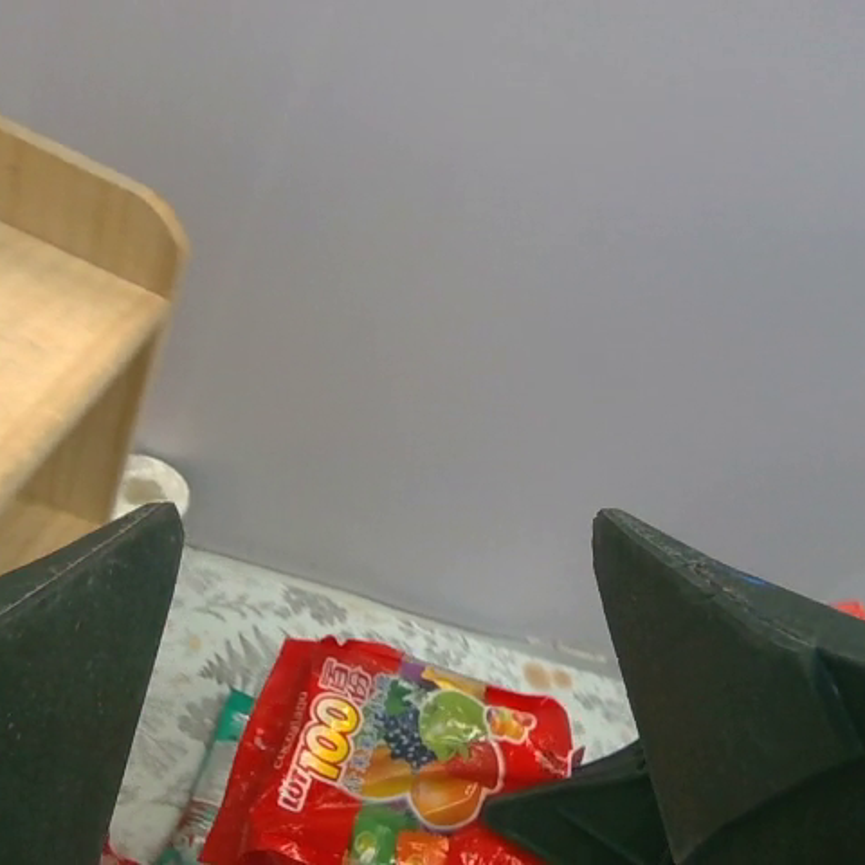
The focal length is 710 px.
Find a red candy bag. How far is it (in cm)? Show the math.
Location: (375, 752)
Edge pixels: (238, 751), (572, 751)
Span in the image = 572 - 238 = 334 px
Real span ~ 17.5 cm
Depth = focal length * real span / span in the image = 710 * 17.5 / 334 = 37.2 cm
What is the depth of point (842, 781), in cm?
6.8
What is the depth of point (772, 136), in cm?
55.8
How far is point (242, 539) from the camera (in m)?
0.831
